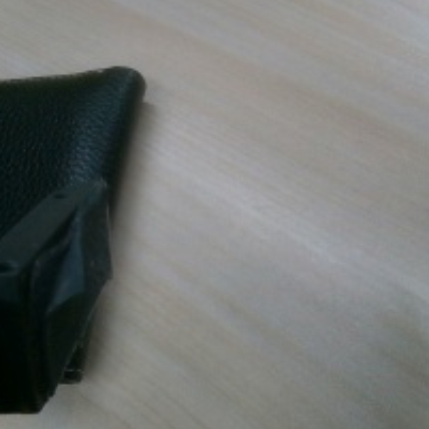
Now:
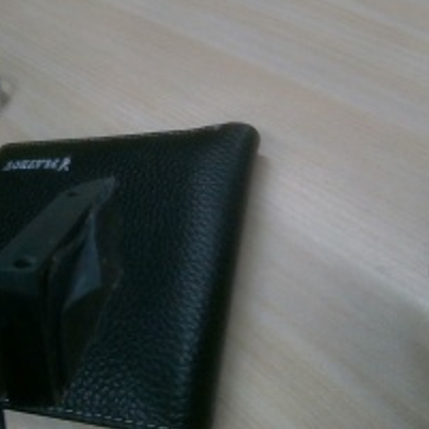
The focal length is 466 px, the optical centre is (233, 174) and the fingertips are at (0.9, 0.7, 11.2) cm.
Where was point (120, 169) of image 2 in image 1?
out of view
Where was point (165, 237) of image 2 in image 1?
[39, 178]
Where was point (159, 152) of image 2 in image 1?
[38, 96]
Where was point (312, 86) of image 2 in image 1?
[202, 37]
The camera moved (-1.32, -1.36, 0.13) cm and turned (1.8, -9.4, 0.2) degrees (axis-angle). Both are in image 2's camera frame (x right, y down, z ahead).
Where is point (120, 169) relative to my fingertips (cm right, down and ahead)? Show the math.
Same point in image 1: out of view, so can't triangulate
Depth by eye ≈ 16.6 cm
Right of the camera = (x - centre x) * depth / focal length = (120 - 233) * 16.6 / 466 = -4.0 cm
Down from the camera = (y - centre y) * depth / focal length = (169 - 174) * 16.6 / 466 = -0.2 cm
From the fingertips = (right, down, depth) - fingertips = (-4.0, -0.2, 16.6) - (0.9, 0.7, 11.2) = (-4.9, -0.9, 5.4) cm
Between the fingers? no
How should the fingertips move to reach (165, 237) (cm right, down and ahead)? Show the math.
Same point in image 1: (39, 178)
Lens distortion: small
With the camera's turn undone = (39, 178) rotated by (-1.8, 9.4, -0.2) degrees = (124, 193)
Disparity in y = 193 - 237 = -44 px
Pixels from centre = 193 - 174 = 19 px
Depth = (focal length * move down - pixels from centre * move ahead) / disparity = (466 * (-1.36) - 19 * 0.13) / (-44) = (-633.76 - 2.47) / (-44) = -636.23 / (-44) = 14.5 cm
Right of the camera = (x - centre x) * depth / focal length = (165 - 233) * 14.5 / 466 = -2.1 cm
Down from the camera = (y - centre y) * depth / focal length = (237 - 174) * 14.5 / 466 = 2.0 cm
From the fingertips = (right, down, depth) - fingertips = (-2.1, 2.0, 14.5) - (0.9, 0.7, 11.2) = (-3.0, 1.3, 3.3) cm
Between the fingers? no
